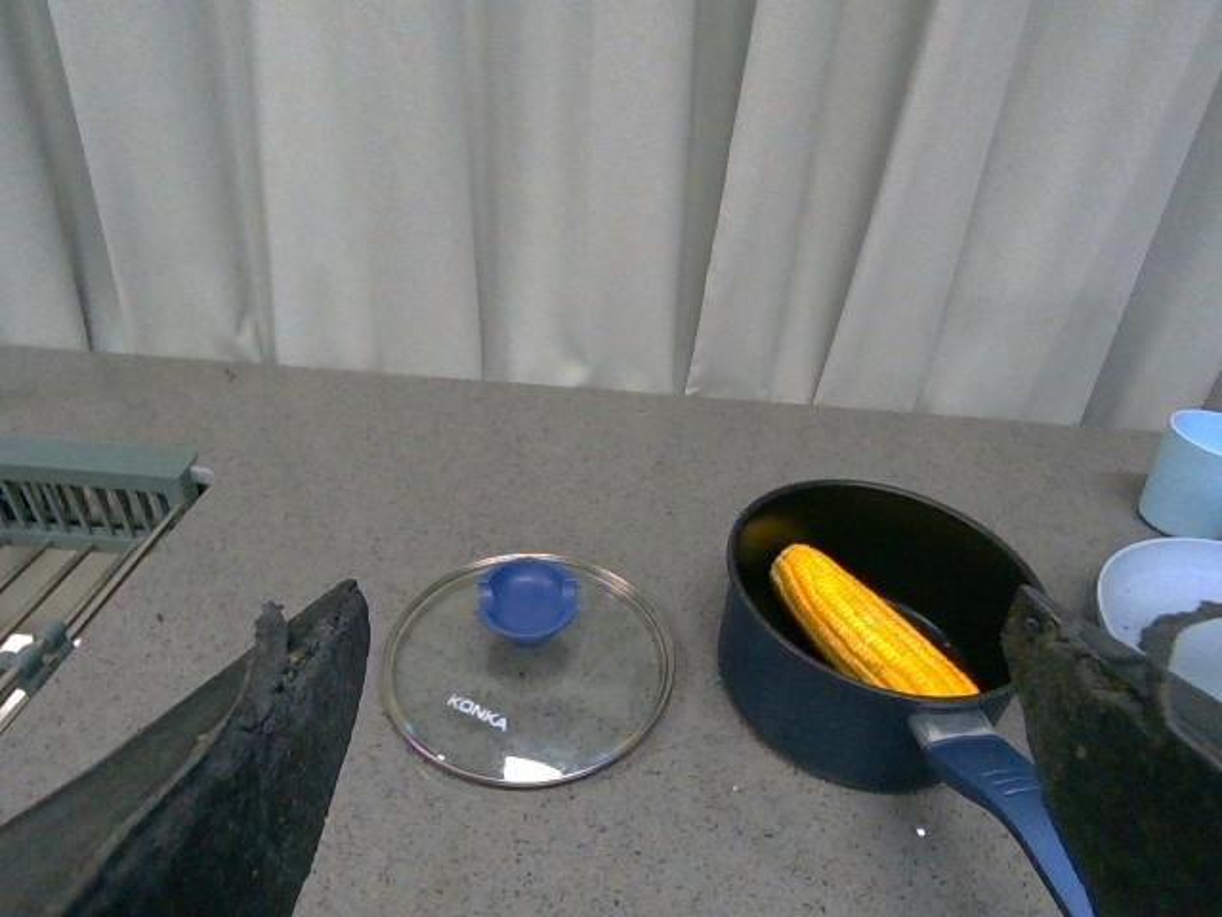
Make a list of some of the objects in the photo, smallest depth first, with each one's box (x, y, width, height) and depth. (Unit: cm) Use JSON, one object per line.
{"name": "yellow corn cob", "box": [769, 544, 211, 153], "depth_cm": 39.6}
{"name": "glass pot lid", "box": [380, 554, 294, 233], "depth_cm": 44.4}
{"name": "dark blue pot", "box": [718, 481, 321, 312], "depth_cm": 45.8}
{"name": "white bowl", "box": [1096, 537, 126, 164], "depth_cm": 52.7}
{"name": "light blue cup", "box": [1138, 409, 84, 130], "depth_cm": 58.0}
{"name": "gray dish rack", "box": [0, 436, 200, 296], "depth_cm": 61.9}

